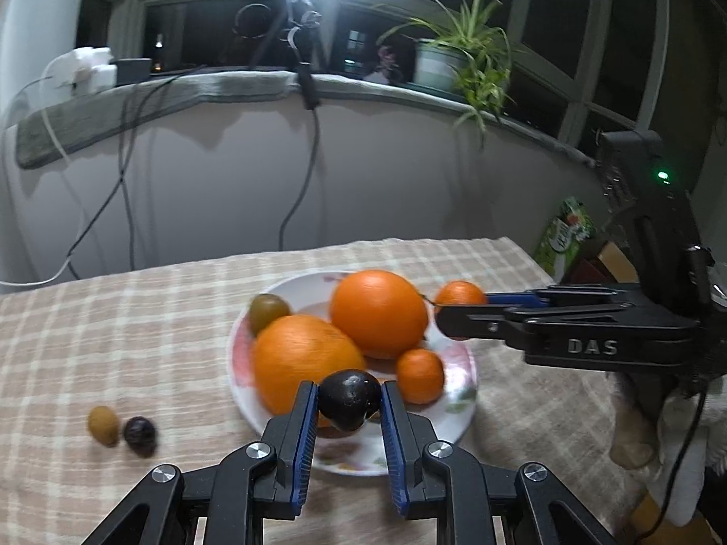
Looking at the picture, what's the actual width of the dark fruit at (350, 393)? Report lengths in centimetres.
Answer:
2.4 centimetres.
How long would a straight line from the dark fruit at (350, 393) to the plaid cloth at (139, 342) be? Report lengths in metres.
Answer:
0.210 metres.
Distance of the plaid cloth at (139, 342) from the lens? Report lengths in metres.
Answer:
0.225 metres.
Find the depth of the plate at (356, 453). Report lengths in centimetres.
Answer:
17.1 centimetres.
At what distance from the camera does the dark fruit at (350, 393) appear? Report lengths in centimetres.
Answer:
11.5 centimetres.
